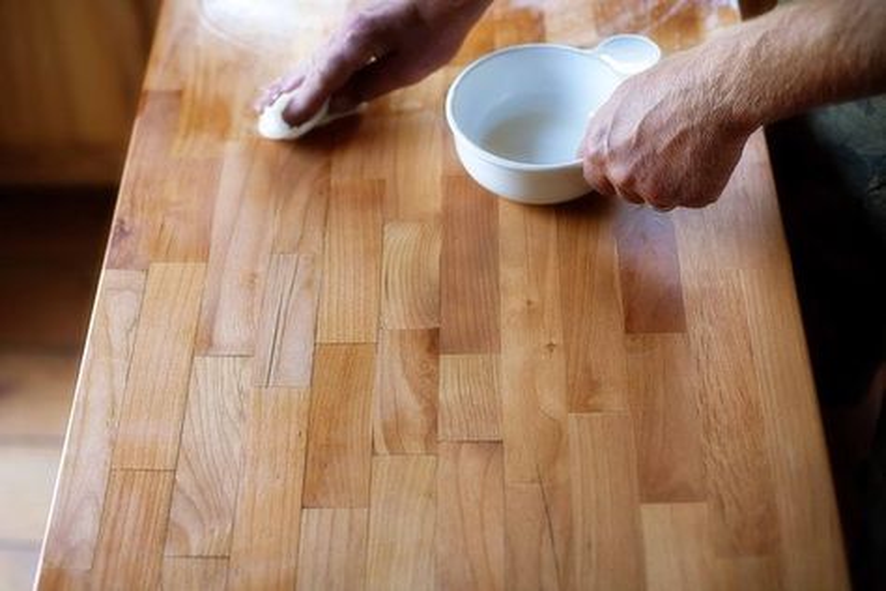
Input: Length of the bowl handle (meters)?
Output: 0.06 meters.
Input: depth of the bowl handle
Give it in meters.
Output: 1.23 meters.
